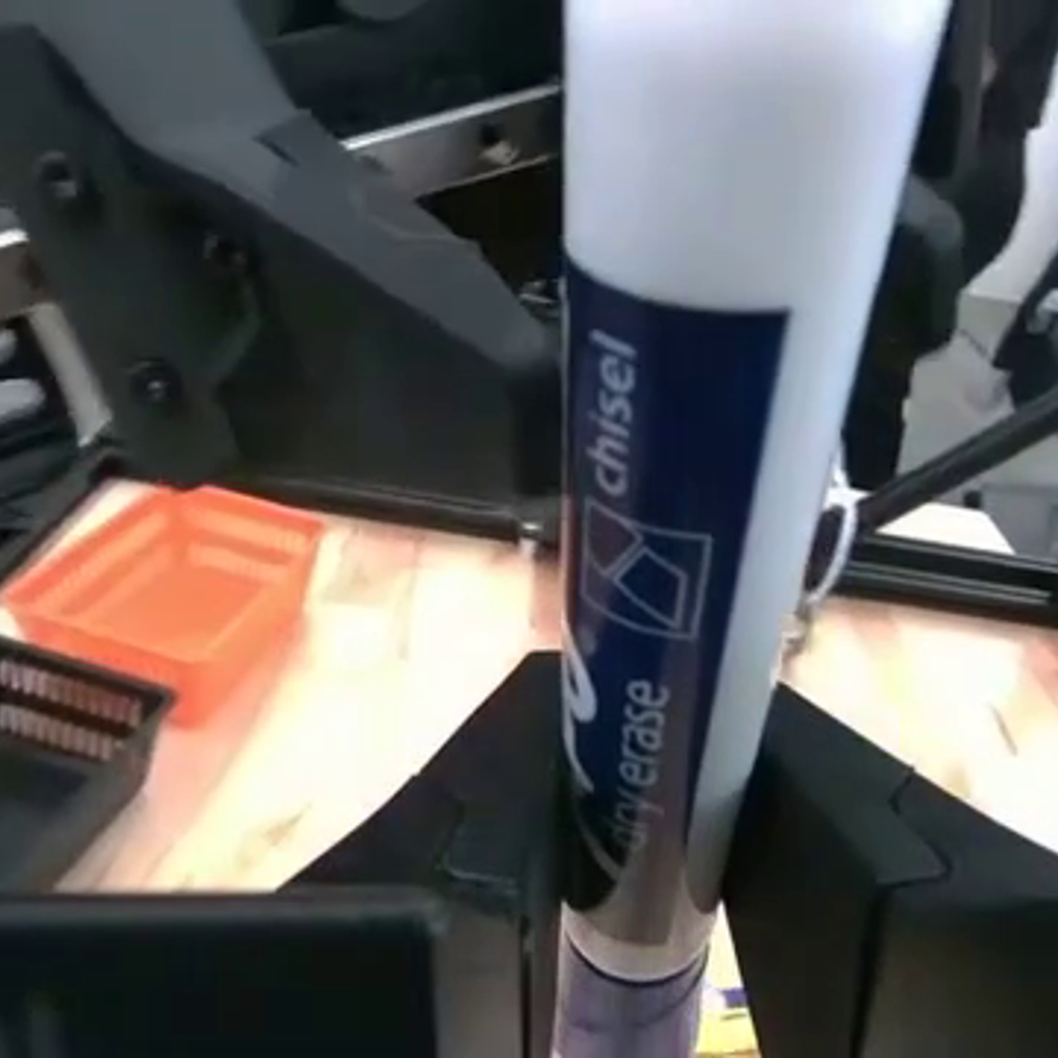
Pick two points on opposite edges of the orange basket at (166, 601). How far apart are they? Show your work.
Actual size ~ 12.2 cm
Edge pixels: (89, 534), (282, 640)
Size in the image = sqrt((282 - 89)**2 + (640 - 534)**2) = 220 px
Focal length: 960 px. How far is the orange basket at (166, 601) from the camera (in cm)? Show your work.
Depth = focal length * actual size / size in the image = 960 * 12.2 / 220 = 53.2 cm
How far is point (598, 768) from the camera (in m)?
0.07
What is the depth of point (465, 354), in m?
0.08
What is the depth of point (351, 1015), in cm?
3.7
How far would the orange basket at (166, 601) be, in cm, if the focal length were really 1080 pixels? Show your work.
Depth = focal length * actual size / size in the image = 1080 * 12.2 / 220 = 59.9 cm
